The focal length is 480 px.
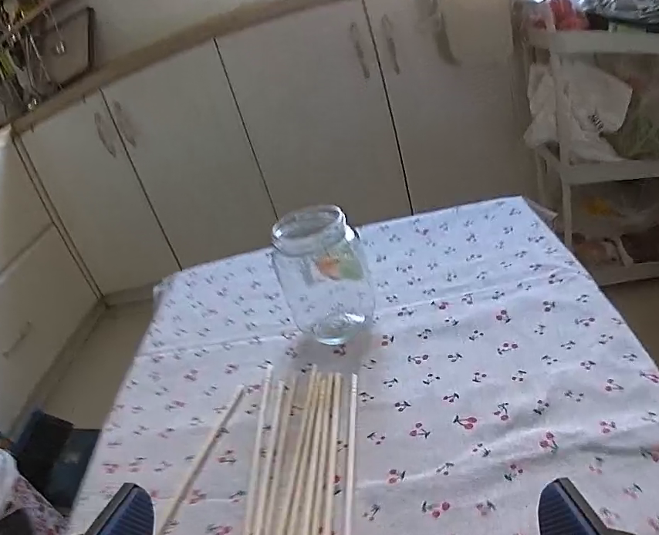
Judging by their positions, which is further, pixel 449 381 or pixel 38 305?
pixel 38 305

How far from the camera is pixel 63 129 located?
1241 mm

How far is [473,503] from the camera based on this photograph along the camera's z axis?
0.270 meters

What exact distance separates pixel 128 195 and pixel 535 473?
1365 millimetres

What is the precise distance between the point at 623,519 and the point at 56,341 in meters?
1.549

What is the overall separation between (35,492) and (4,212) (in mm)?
874

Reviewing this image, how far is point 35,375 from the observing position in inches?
48.27

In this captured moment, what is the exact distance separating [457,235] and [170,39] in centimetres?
94.7

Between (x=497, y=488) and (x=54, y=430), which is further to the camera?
(x=54, y=430)

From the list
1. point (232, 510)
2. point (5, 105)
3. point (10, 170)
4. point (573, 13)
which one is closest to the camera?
point (232, 510)

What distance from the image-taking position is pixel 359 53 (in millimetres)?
1062

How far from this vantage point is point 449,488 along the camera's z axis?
28.6cm

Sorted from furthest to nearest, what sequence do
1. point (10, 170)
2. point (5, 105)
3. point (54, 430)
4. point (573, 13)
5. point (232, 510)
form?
point (5, 105), point (10, 170), point (54, 430), point (573, 13), point (232, 510)

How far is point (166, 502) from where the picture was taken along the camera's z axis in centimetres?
33.5

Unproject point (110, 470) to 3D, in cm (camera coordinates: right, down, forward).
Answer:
(-20.6, 17.9, 37.8)

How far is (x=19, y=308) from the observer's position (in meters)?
1.212

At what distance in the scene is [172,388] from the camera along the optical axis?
0.463 metres

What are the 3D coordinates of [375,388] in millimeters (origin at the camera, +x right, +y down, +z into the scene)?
(39, 102, 394)

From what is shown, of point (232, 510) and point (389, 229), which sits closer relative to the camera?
point (232, 510)

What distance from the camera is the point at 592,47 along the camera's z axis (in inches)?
28.68

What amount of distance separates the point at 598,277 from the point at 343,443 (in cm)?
90.9

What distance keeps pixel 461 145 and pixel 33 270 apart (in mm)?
1297

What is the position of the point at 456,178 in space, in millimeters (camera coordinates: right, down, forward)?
(325, -239, 1197)
